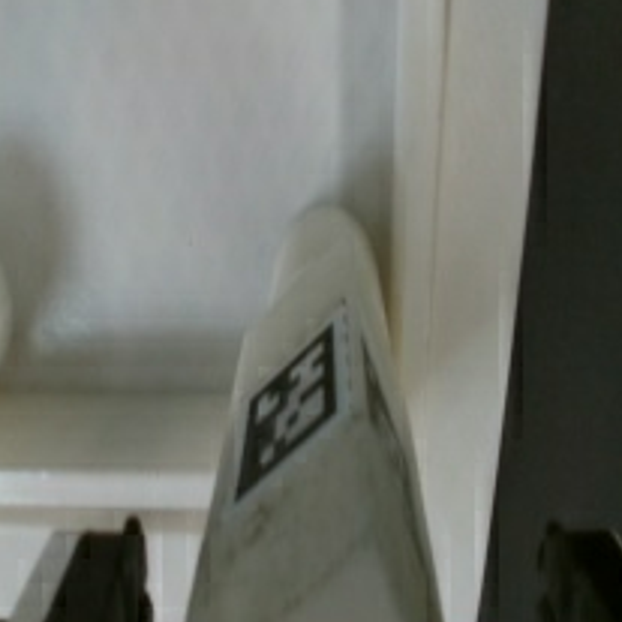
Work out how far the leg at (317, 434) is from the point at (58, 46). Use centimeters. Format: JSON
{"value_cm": 10.1}

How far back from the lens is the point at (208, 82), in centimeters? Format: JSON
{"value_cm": 13.1}

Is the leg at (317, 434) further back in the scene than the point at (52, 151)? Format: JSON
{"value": false}

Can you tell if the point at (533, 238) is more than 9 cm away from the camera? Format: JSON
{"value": true}

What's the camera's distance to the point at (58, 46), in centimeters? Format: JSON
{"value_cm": 13.0}

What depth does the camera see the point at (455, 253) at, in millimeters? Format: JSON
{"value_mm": 113}

